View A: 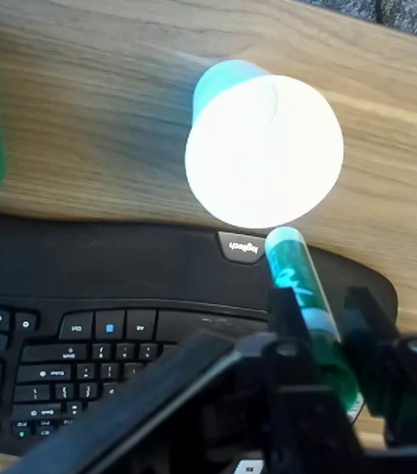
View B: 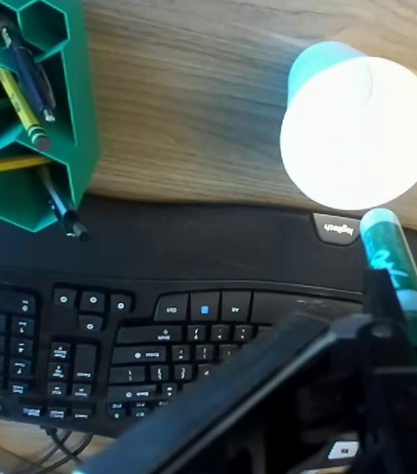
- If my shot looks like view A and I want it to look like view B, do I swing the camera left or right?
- left
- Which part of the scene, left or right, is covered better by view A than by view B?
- right
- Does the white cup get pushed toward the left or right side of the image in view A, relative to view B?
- left
